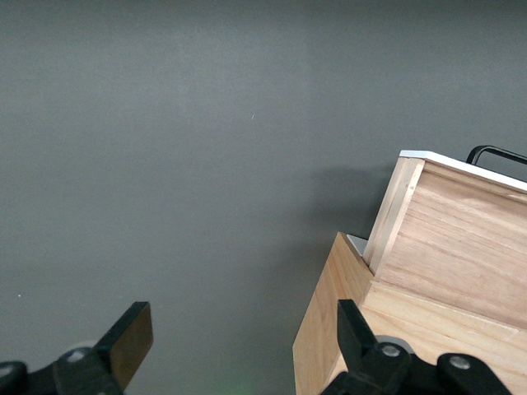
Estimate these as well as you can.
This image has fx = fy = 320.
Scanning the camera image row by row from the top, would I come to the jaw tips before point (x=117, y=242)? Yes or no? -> No
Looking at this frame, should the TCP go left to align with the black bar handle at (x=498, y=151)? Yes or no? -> No
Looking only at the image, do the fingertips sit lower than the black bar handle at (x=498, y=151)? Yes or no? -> Yes
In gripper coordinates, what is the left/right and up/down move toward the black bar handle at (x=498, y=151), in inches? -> Right by 12.0 inches, up by 4.1 inches
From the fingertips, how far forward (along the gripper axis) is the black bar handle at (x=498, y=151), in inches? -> 9.8 inches
